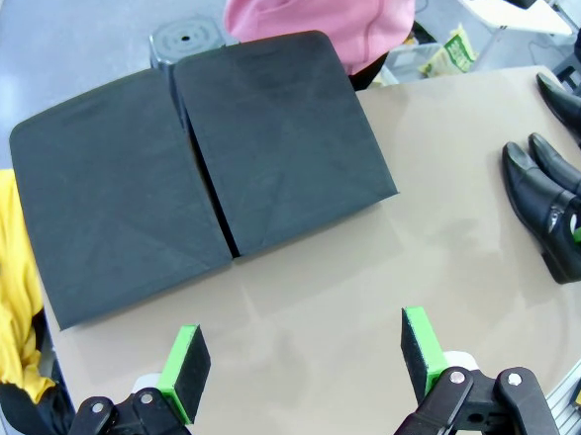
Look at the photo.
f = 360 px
Query: What depth does the camera see the surface at (82, 287) at? In meters, please.
Result: 0.341 metres.
Query: What depth does the camera see the surface at (296, 351) at? In meters, please.
Result: 0.412 metres.
Query: What depth does the camera see the surface at (17, 176) at? In meters, please.
Result: 0.334 metres.
Query: What depth does the camera see the surface at (357, 59) at? In meters, please.
Result: 0.612 metres.
Query: What depth does the camera see the surface at (435, 15) at? In meters, please.
Result: 2.221 metres.
Query: What depth does the camera see the surface at (525, 271) at? In meters, please.
Result: 0.497 metres.
